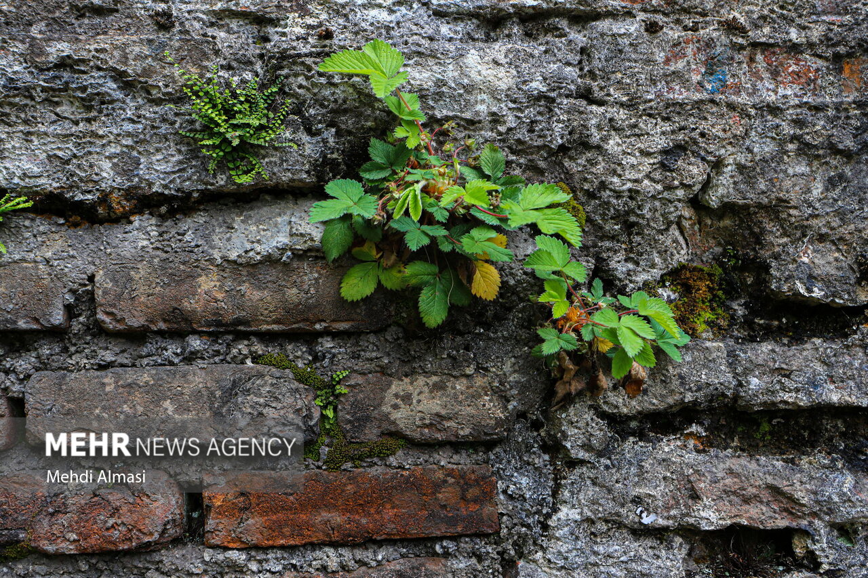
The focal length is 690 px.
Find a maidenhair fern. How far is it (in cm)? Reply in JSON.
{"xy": [233, 121], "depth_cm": 49.5}
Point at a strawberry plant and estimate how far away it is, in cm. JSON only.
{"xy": [464, 238], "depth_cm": 46.8}
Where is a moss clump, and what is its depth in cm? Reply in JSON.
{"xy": [329, 419], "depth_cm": 52.0}
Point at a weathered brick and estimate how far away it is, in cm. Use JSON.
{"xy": [357, 507], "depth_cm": 50.9}
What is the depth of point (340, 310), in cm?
51.9
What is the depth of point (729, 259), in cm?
54.4
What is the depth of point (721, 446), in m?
0.532
